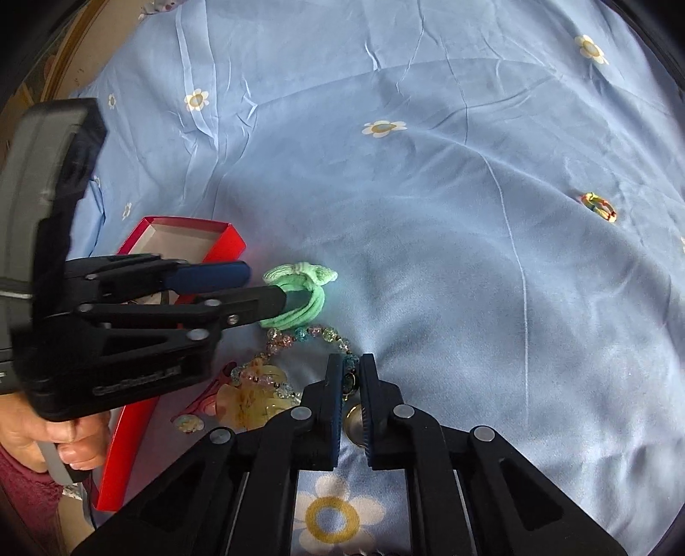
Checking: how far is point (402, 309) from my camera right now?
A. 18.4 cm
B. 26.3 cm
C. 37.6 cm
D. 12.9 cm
D.

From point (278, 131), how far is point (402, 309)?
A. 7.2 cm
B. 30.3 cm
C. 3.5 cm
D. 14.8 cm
B.

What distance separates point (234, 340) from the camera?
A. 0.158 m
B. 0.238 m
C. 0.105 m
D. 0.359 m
A.

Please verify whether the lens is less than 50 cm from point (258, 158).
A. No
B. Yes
B.

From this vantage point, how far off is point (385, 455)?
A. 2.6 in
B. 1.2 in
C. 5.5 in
A.

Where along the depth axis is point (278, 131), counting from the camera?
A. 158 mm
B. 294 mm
B.

